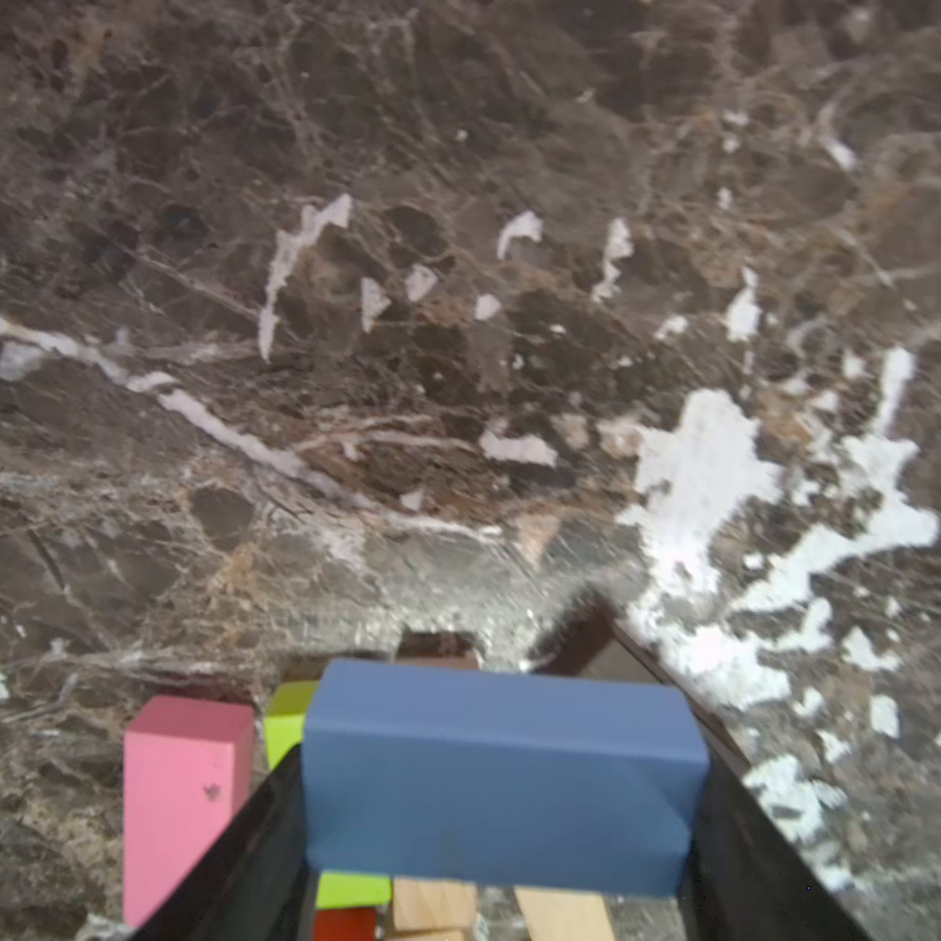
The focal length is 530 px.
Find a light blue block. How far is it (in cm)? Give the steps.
Pixel: (494, 779)
Edge pixels: (303, 762), (700, 795)
Span in pixels = sqrt((700 - 303)^2 + (795 - 762)^2) = 398 px
Real span: about 6.2 cm
Depth = focal length * real span / span in pixels = 530 * 6.2 / 398 = 8.3 cm
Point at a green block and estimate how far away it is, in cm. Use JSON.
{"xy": [348, 890], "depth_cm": 15.0}
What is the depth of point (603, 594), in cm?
15.1
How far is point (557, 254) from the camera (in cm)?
13.2
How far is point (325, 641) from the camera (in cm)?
15.0
